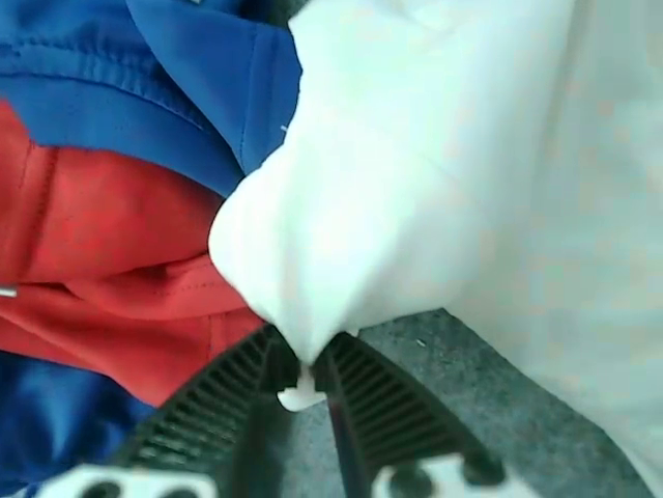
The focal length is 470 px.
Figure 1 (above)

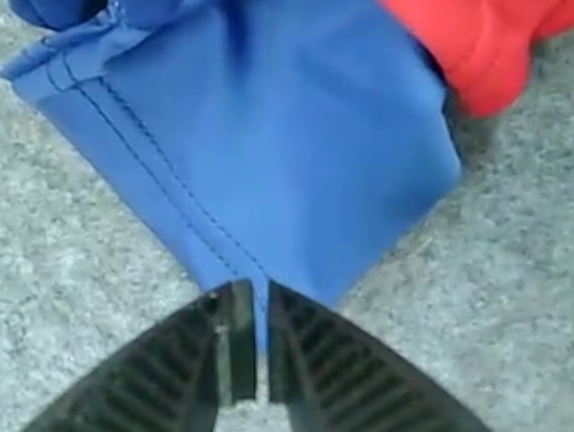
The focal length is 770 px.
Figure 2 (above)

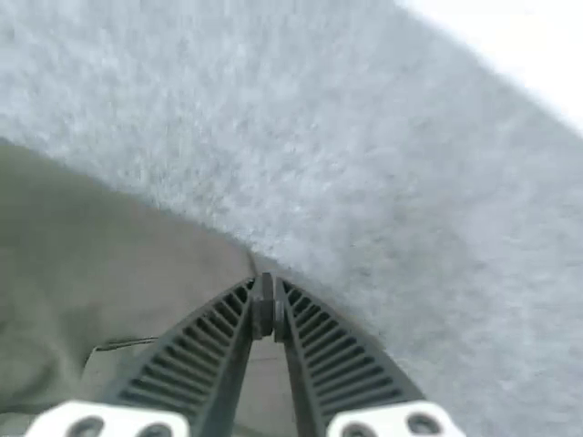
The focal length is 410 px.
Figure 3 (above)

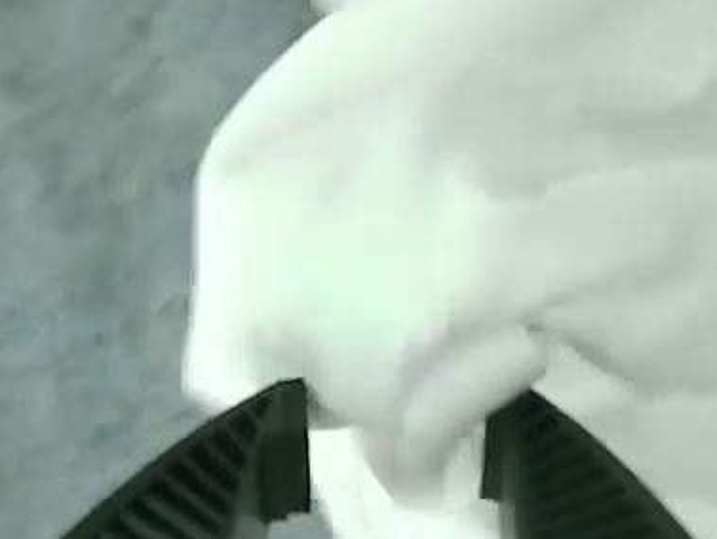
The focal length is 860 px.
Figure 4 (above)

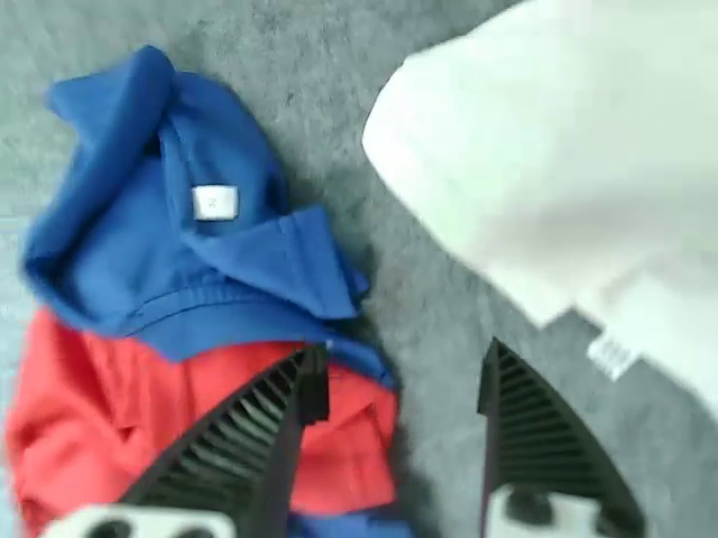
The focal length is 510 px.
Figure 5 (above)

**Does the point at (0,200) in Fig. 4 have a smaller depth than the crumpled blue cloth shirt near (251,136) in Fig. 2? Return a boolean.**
False

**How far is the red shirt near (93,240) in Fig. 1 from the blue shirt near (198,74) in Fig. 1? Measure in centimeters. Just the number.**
5.7

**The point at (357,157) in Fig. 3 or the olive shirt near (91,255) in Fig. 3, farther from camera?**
point at (357,157) in Fig. 3

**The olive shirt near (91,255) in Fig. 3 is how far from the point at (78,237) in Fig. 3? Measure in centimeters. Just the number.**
1.2

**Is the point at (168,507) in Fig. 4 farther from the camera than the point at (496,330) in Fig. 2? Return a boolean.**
False

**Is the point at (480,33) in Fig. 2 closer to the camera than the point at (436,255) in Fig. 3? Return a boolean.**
True

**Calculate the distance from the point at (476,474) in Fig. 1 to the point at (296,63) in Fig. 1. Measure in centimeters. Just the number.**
11.2

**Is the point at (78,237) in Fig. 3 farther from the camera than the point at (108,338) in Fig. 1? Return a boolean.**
True

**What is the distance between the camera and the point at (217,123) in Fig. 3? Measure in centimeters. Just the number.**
26.4

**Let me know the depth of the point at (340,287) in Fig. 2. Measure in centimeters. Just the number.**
18.9

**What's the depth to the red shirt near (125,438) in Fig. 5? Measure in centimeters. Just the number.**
20.3

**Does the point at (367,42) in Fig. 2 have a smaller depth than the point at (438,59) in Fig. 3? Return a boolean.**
True

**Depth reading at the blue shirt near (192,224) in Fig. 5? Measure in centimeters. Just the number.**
19.8

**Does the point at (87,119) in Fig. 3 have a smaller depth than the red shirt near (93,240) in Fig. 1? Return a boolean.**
False

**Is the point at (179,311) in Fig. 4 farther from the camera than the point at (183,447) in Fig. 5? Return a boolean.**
True

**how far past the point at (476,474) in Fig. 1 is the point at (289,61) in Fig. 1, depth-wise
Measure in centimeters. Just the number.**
6.1

